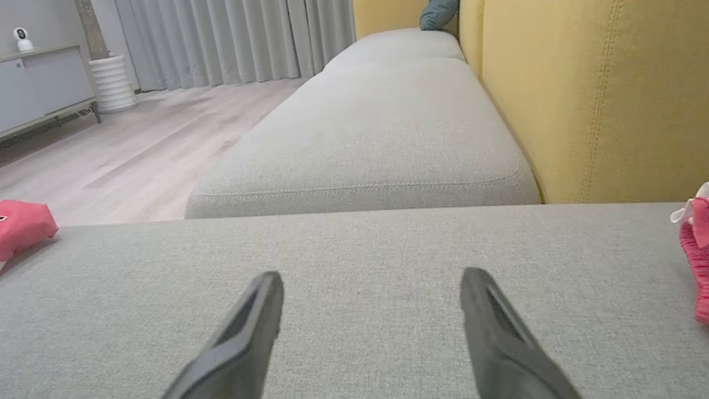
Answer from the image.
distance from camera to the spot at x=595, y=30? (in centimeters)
It's 51.5 cm away.
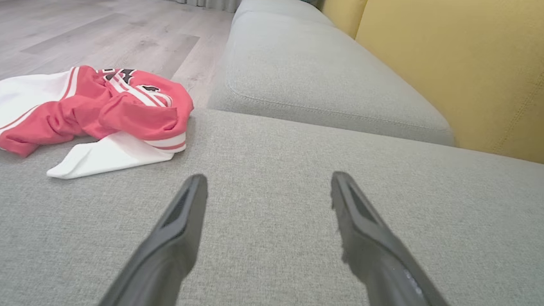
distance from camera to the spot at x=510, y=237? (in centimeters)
It's 31.6 cm away.
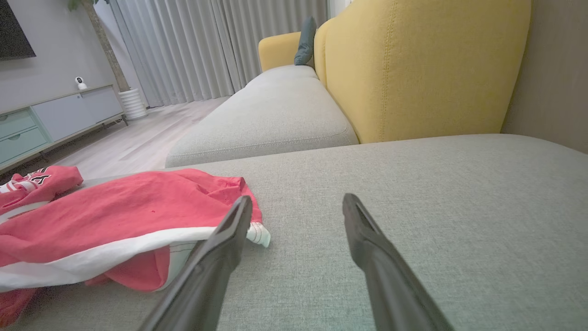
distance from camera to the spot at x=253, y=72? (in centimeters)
It's 351.4 cm away.
